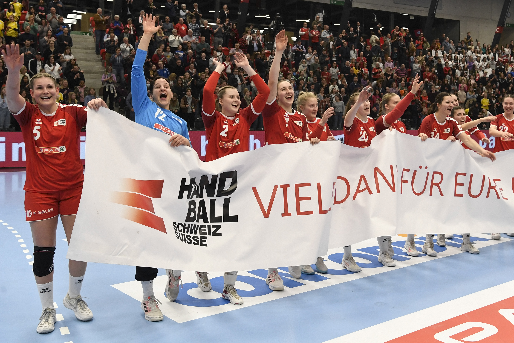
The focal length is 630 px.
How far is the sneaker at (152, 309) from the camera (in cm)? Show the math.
Edge pixels: (152, 295), (152, 321)
Real size parallel to the image plane ≈ 19.4 cm
Size in the image = 321 - 295 = 26 px
Distance = focal length × real size / size in the image = 630 × 19.4 / 26 = 470.1 cm
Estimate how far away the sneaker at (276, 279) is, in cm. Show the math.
Edge pixels: (275, 270), (275, 290)
Real size parallel to the image plane ≈ 17.3 cm
Size in the image = 290 - 270 = 20 px
Distance = focal length × real size / size in the image = 630 × 17.3 / 20 = 545.0 cm
